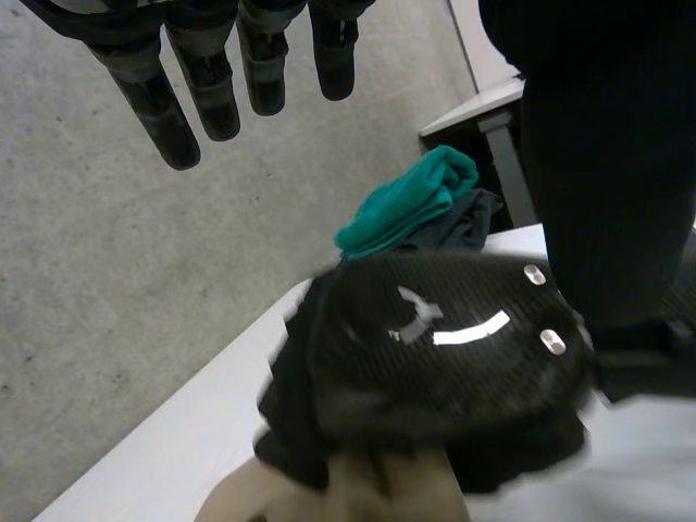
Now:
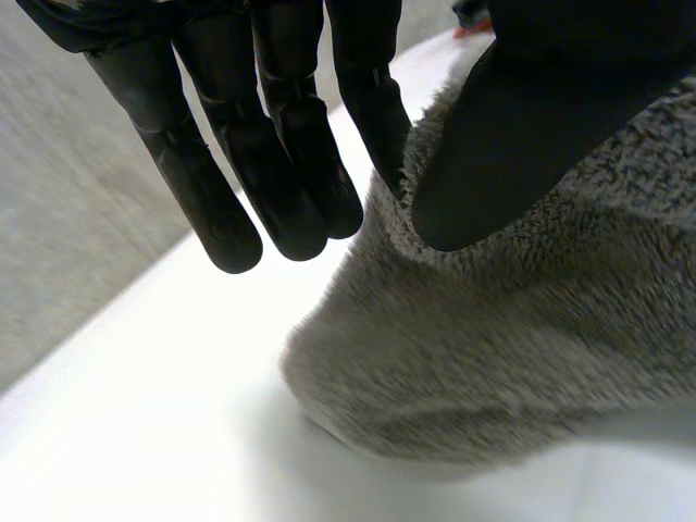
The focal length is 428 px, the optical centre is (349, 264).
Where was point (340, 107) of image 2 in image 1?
[233, 343]
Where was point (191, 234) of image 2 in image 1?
[44, 512]
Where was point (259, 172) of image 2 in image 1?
moved
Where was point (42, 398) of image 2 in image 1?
out of view
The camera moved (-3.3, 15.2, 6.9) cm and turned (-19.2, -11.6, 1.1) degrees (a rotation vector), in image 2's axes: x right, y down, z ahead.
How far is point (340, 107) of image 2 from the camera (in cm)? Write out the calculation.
In image 1: (233, 343)
Lens distortion: small
Without the rotation = (233, 343) rotated by (19.2, 11.6, -1.1) degrees = (324, 199)
Shift in y = 199 - 107 = 92 px
Pixels from centre = 199 - 264 = -65 px
Depth = (focal length * move down - pixels from centre * move ahead) / shift = (428 * 15.2 - (-65) * 6.9) / 92 = (6505.6 - (-448.5)) / 92 = 6954.1 / 92 = 75.6 cm
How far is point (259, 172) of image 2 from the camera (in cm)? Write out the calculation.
In image 1: it moved, so can't triangulate
Depth: about 12.9 cm
